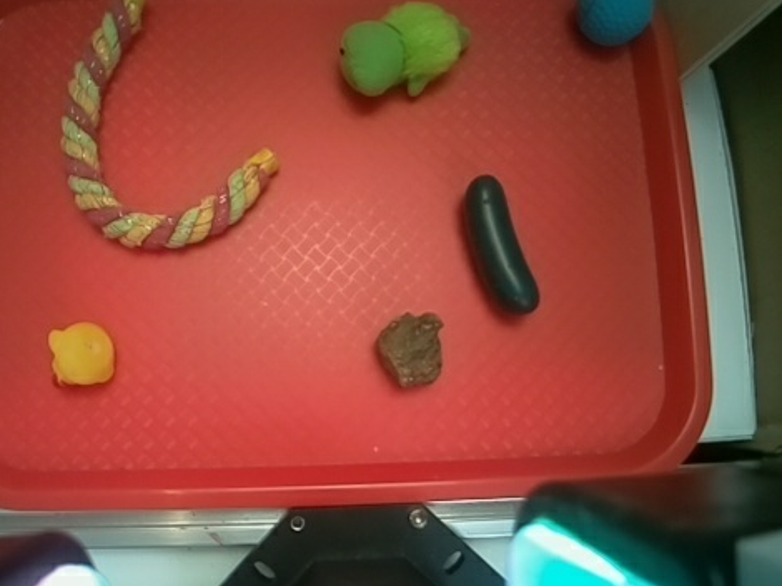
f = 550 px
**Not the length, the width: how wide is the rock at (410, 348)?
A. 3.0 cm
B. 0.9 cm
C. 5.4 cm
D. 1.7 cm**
A

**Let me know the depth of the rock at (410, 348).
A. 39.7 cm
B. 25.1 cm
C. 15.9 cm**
B

